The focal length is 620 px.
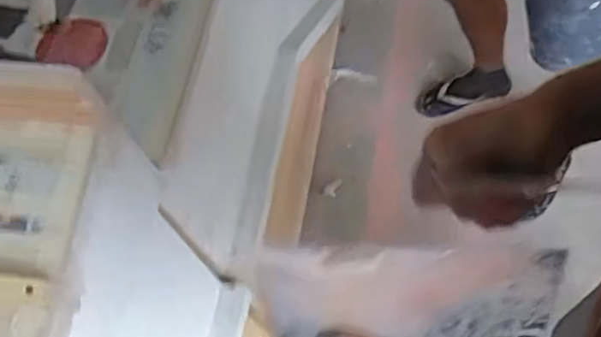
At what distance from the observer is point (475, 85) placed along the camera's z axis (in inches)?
64.45

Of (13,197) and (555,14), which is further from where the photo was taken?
(555,14)

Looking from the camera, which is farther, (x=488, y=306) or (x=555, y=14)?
(x=555, y=14)

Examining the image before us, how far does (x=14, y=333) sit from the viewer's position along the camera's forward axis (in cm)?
60.4

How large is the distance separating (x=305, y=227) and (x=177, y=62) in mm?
738

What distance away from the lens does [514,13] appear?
1323 mm

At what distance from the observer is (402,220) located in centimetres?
158.9

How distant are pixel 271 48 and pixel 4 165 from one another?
1122 mm

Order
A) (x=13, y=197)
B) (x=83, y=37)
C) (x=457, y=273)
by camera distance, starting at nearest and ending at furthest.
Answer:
1. (x=457, y=273)
2. (x=13, y=197)
3. (x=83, y=37)

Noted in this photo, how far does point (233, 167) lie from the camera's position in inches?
56.42

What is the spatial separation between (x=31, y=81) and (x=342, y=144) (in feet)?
3.577

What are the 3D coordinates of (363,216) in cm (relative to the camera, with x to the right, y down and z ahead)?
(16.8, 12.7, 159.0)

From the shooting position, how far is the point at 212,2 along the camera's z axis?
0.952 m

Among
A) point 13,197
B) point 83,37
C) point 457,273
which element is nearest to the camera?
point 457,273

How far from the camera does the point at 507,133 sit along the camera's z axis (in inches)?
16.10

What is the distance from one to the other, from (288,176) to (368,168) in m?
0.213

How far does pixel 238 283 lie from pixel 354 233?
0.479 meters

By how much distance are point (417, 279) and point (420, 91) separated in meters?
1.509

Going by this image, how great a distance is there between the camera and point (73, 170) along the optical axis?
66.2 centimetres

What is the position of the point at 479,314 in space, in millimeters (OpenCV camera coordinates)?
(87, 71, 286)

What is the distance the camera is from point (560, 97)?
42.5cm

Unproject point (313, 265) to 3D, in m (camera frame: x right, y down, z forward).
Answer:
(0.007, 0.046, 0.292)
